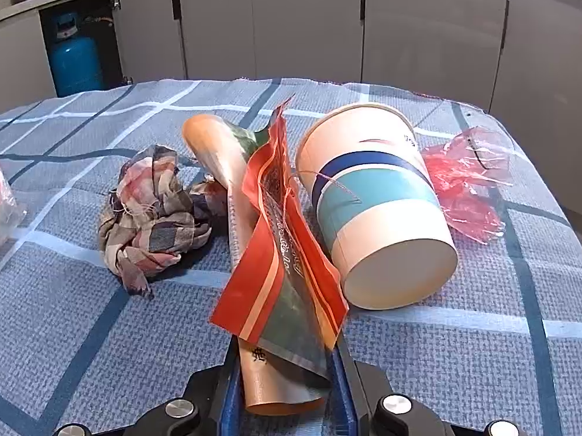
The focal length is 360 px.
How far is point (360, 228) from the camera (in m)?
0.139
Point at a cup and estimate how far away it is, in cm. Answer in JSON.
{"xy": [360, 162], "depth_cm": 15.4}
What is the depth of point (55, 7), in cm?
122.4
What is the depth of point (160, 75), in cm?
155.0
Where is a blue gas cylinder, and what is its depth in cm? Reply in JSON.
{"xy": [73, 57], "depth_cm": 141.0}
